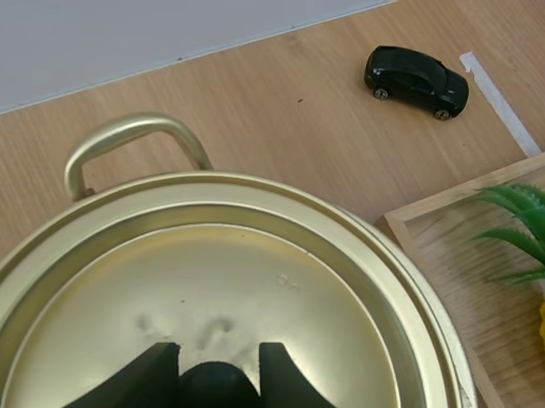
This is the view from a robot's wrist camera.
the toy car - width: 2.9 cm.
the gold pot-the toy car closer to camera: The gold pot.
the toy car length: 6.7 cm.
